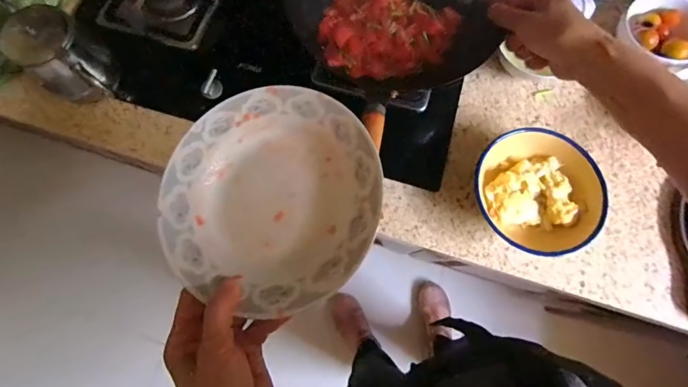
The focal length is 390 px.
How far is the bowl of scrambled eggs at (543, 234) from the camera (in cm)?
57.2
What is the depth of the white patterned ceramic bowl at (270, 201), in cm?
34.5
